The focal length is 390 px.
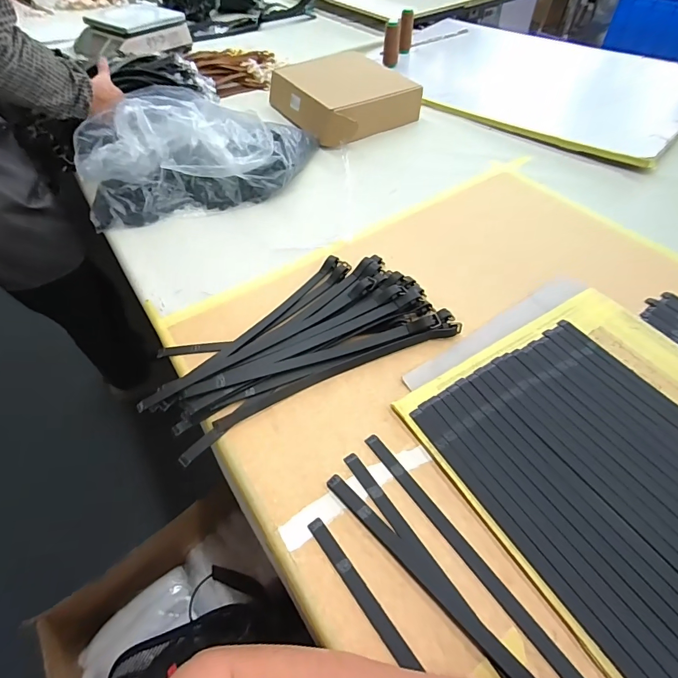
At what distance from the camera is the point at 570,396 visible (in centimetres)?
50.5

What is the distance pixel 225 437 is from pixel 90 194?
69.4 centimetres

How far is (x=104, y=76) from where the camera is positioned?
891 mm

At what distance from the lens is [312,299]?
24.17 inches

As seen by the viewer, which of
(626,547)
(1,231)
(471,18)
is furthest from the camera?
(471,18)

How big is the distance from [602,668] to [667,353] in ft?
1.36

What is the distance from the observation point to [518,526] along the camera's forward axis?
1.347 feet

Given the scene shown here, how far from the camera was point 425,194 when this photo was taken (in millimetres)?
830

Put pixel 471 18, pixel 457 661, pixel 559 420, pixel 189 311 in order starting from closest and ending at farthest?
1. pixel 457 661
2. pixel 559 420
3. pixel 189 311
4. pixel 471 18

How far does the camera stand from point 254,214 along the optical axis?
31.68 inches

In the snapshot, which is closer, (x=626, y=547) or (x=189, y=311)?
(x=626, y=547)

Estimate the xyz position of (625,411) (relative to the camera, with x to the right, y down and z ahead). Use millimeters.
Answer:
(363, 92, 496)

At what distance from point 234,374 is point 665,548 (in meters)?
0.51

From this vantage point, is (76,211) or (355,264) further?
(76,211)

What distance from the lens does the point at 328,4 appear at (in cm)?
170.4

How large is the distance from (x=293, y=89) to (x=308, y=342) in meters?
0.81

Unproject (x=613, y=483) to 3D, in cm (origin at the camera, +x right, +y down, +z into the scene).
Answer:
(30.6, 16.1, 43.6)

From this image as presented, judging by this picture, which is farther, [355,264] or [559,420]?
[355,264]

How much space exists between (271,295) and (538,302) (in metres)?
0.42

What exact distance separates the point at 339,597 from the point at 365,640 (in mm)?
40

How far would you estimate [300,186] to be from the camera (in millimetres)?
848

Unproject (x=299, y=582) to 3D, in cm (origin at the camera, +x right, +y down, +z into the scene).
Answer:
(-3.8, 23.9, 38.4)

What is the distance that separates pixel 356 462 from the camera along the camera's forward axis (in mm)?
459
